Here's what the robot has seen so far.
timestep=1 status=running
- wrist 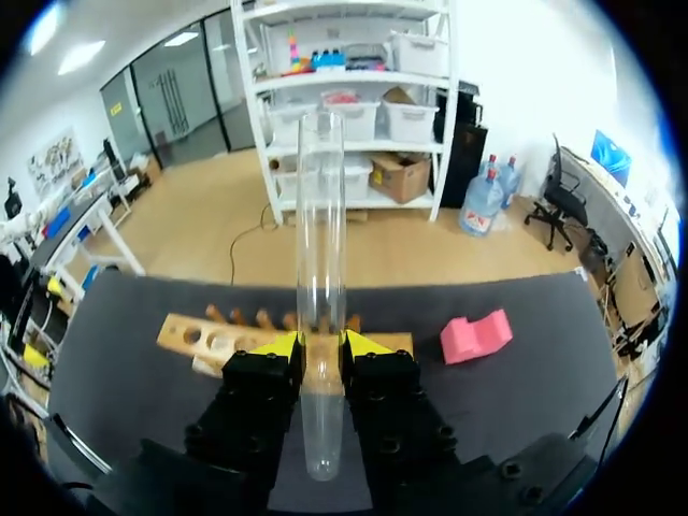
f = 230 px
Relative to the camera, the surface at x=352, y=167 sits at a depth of 1.36 m.
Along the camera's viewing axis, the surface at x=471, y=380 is 0.20 m out.
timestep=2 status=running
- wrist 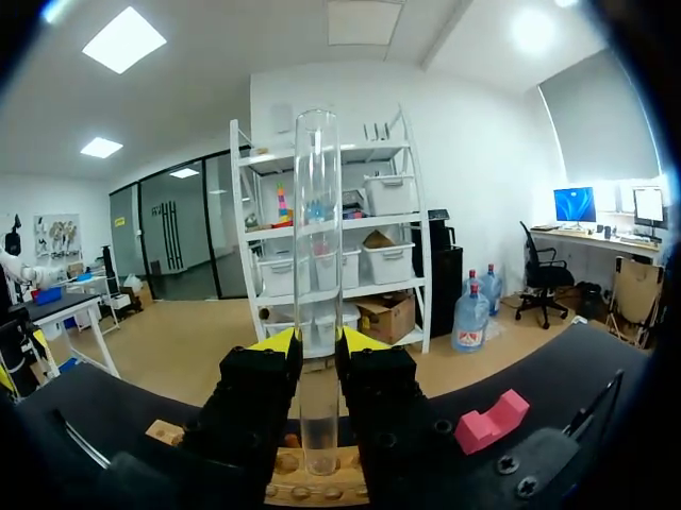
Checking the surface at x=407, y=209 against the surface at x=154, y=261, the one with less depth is the surface at x=407, y=209.
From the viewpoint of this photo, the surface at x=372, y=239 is 1.54 m away.
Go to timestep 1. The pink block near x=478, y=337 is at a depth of 0.22 m.
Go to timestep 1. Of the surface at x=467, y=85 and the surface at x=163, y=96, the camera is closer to the surface at x=467, y=85.
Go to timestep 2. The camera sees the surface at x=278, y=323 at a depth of 1.39 m.
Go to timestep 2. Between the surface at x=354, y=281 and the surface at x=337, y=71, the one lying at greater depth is the surface at x=337, y=71.
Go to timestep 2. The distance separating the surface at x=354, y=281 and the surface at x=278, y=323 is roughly 0.57 m.
